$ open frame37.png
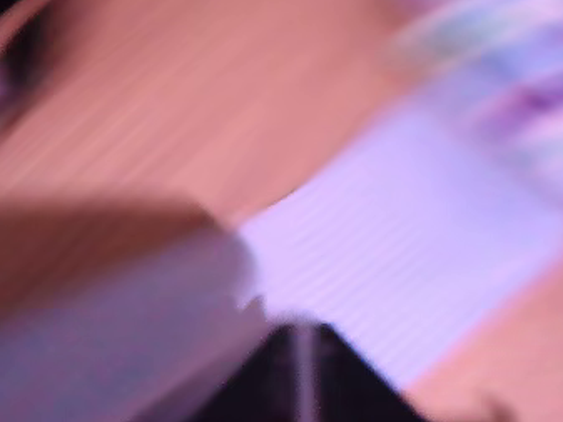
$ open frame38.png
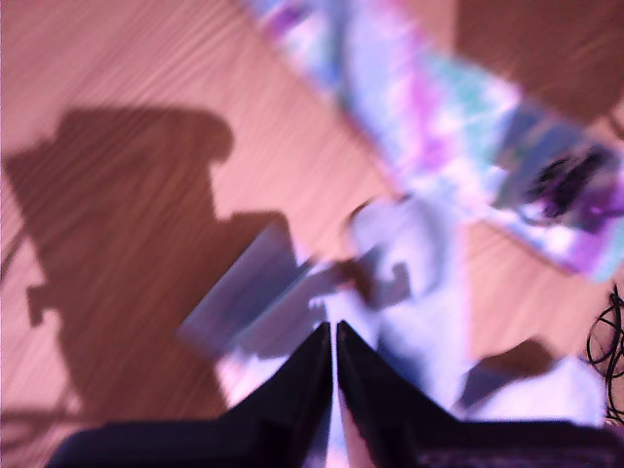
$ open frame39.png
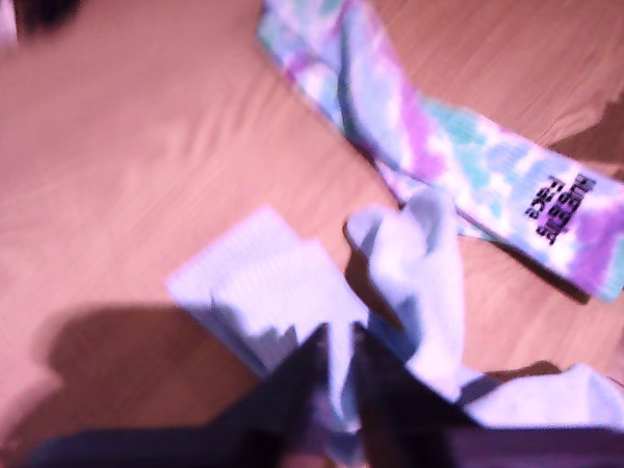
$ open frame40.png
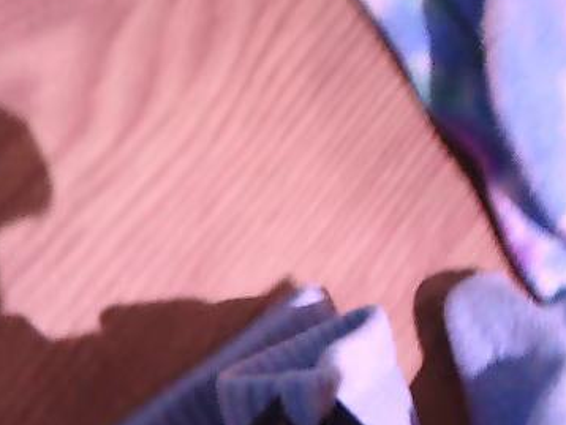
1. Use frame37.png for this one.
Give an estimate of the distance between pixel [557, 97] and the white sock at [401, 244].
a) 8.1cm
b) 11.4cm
a
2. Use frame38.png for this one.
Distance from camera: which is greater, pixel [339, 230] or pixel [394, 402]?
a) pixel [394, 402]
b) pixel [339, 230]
b
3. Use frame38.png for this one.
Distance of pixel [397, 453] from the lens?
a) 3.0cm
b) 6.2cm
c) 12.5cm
b
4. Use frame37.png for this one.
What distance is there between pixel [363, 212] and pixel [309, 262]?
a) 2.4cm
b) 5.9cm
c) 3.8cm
a
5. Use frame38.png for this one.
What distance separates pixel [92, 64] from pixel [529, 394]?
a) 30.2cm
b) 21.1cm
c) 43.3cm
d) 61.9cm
a
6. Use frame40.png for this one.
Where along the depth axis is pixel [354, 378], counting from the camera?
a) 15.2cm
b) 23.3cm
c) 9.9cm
a
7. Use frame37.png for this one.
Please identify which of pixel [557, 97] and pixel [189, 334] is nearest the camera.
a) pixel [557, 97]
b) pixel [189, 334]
b
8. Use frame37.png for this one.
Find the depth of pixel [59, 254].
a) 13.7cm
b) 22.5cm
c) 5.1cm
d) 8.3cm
b
